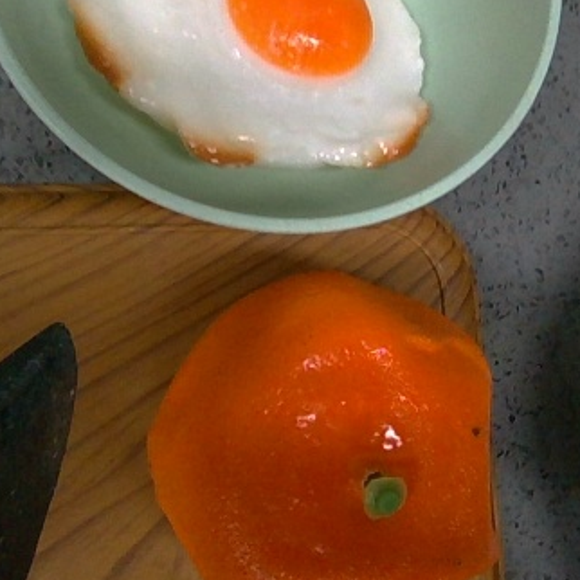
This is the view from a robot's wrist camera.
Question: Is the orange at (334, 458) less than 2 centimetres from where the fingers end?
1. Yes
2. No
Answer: 2

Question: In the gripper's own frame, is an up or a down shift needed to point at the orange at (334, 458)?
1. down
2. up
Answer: 1

